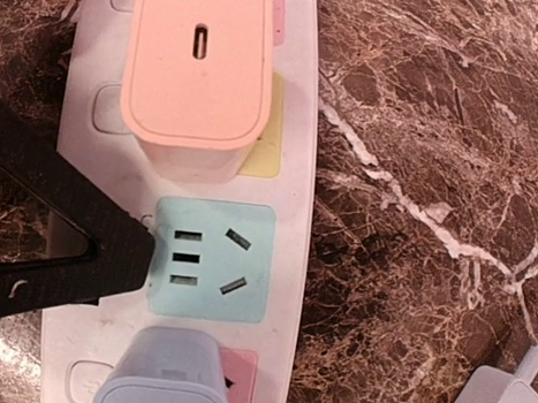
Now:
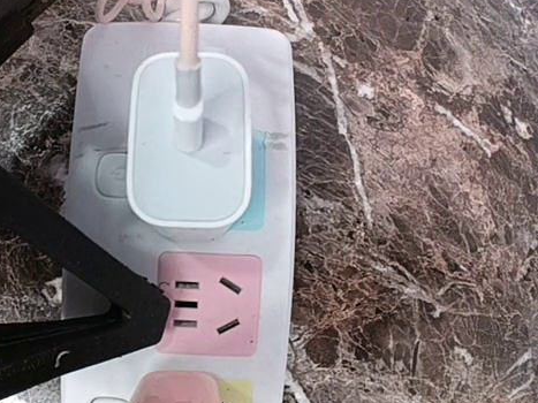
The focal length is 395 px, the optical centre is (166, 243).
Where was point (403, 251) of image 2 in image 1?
[413, 4]
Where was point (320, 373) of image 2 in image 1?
[367, 112]
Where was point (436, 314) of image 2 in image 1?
[464, 64]
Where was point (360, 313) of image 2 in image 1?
[388, 53]
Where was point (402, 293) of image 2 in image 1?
[424, 39]
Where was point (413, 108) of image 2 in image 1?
out of view
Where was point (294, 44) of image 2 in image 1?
out of view
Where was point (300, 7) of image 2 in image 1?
out of view
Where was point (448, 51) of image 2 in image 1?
out of view
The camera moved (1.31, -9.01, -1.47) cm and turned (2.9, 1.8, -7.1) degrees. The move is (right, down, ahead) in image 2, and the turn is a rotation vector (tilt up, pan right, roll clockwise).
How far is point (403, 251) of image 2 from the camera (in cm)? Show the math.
Match in image 1: (413, 4)
Lens distortion: too large to triangulate
Estimated depth ≈ 15.4 cm
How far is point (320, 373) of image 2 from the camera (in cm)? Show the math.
Match in image 1: (367, 112)
Lens distortion: too large to triangulate
Estimated depth ≈ 15.4 cm
